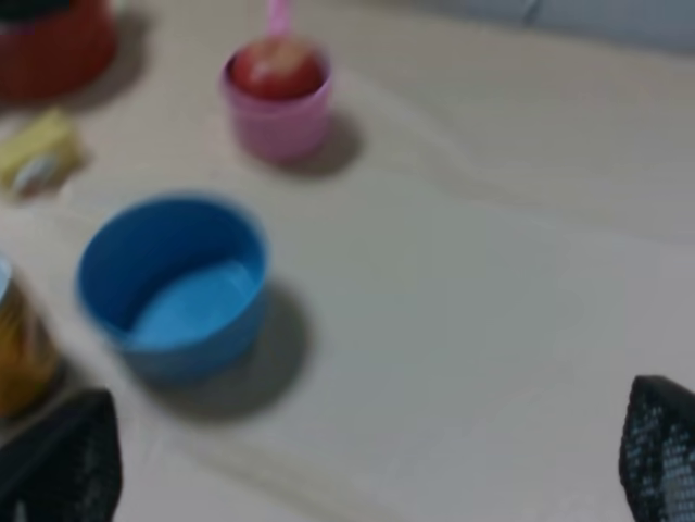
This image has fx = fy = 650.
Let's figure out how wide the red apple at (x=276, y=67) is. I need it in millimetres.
70 millimetres
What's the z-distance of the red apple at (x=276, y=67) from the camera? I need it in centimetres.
48.7 centimetres
